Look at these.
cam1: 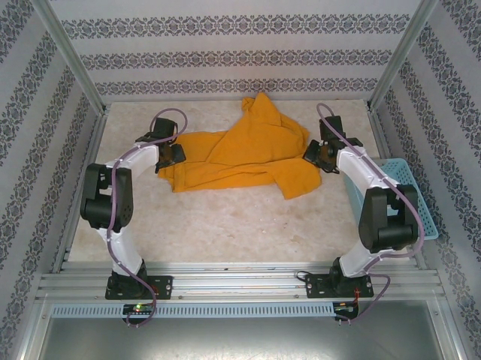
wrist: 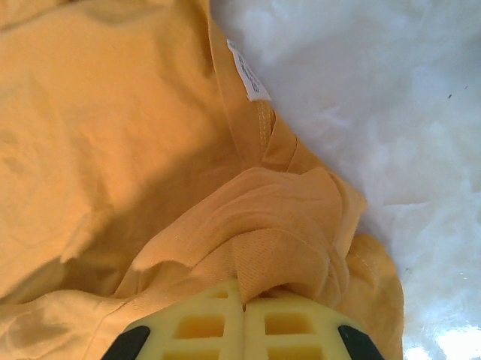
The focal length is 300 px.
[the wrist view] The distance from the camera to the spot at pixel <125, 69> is 8.3 inches.
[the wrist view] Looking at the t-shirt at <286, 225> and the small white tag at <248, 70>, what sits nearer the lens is the t-shirt.
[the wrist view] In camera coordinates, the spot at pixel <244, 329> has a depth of 2.5 inches.
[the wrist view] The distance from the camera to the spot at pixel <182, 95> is 8.0 inches.
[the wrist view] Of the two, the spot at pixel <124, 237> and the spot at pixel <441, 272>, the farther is the spot at pixel <124, 237>.
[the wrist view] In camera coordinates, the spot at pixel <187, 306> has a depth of 2.9 inches.
